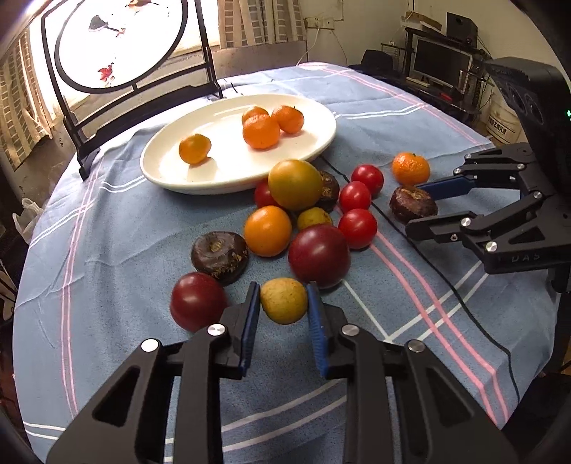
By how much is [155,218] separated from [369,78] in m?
0.63

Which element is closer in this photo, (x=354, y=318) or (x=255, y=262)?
(x=354, y=318)

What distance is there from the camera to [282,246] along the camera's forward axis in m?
0.15

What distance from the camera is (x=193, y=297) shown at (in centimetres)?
11.3

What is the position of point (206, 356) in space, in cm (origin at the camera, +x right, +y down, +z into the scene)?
(-2.6, 4.1, 6.3)

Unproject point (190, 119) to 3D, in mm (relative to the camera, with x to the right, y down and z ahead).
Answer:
(-152, -190, 302)

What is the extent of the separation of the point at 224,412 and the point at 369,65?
1.49m

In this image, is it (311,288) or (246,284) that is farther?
(246,284)

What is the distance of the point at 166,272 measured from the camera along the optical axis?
161 millimetres

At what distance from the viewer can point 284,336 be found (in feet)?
0.42

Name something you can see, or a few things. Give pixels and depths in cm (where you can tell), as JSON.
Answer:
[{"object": "thin black cable", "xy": [446, 281]}, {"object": "white plate", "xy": [321, 142]}, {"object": "small yellow fruit", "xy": [283, 301], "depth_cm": 10.6}, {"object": "round painted screen", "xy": [118, 39]}]

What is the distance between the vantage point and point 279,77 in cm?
52.2

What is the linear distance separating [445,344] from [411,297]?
0.151 feet

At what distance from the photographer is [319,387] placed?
0.343ft

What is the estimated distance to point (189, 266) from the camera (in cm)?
16.5

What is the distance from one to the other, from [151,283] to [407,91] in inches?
50.37

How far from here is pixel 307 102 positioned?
0.947 feet

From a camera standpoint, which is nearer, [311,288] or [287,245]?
[311,288]
